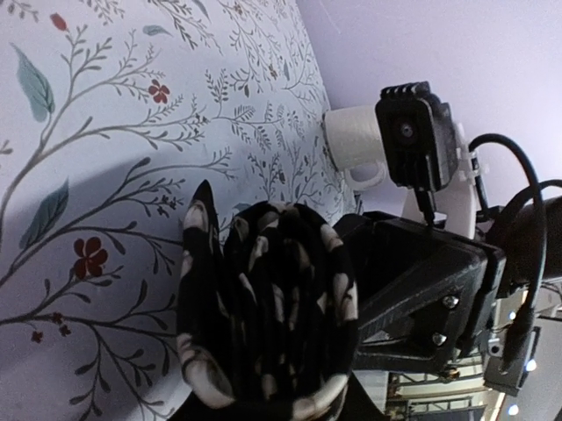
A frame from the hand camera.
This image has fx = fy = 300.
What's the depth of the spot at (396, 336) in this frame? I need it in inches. 5.6 inches.
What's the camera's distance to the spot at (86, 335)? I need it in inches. 3.2 inches.
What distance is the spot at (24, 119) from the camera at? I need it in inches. 2.8 inches.
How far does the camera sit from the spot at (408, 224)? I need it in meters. 0.170 meters.
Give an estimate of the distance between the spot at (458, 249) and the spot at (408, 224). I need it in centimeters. 4.6 centimeters.
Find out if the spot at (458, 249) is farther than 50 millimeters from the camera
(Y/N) Y.
